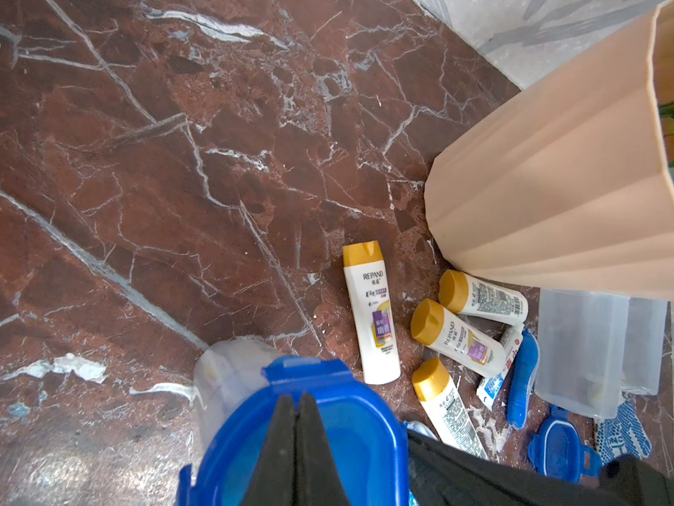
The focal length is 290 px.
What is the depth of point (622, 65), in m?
0.172
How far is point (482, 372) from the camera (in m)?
0.318
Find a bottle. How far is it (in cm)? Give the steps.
Pixel: (365, 271)
Opposite edges: (354, 316), (391, 310)
Apparent size = √((391 − 354)² + (316 − 310)²) = 37 px
Physical size ≈ 3.5 cm
Depth = focal length × physical size / apparent size = 290 × 3.5 / 37 = 27.4 cm
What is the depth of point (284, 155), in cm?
27.3
